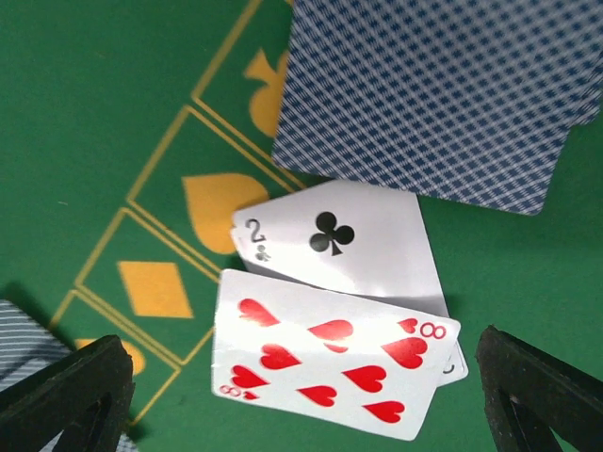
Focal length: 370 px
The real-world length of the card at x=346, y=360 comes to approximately 9 cm.
